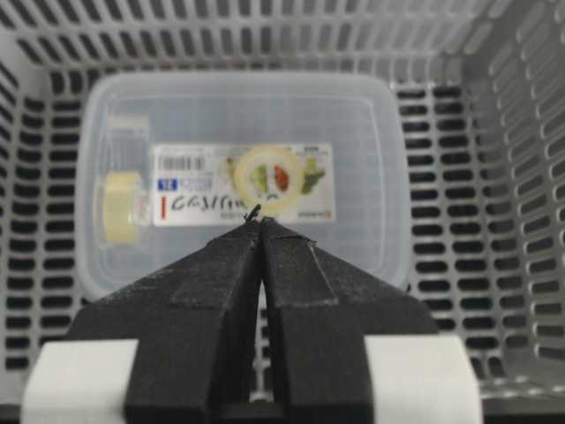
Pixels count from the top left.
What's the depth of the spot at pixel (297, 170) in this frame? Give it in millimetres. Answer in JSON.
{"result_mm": 360}
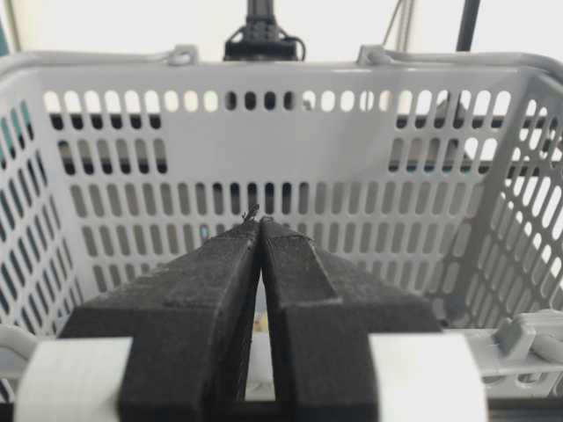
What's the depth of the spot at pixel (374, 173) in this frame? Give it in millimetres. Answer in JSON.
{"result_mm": 454}
